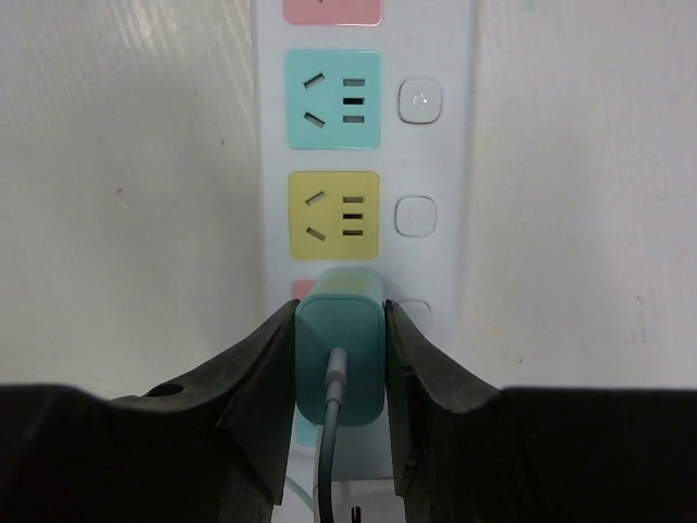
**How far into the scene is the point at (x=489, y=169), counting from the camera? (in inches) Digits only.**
6.8

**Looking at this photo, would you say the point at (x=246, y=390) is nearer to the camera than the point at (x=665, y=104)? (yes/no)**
Yes

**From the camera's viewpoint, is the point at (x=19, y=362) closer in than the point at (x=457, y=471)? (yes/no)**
No

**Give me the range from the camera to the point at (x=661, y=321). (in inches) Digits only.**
7.6

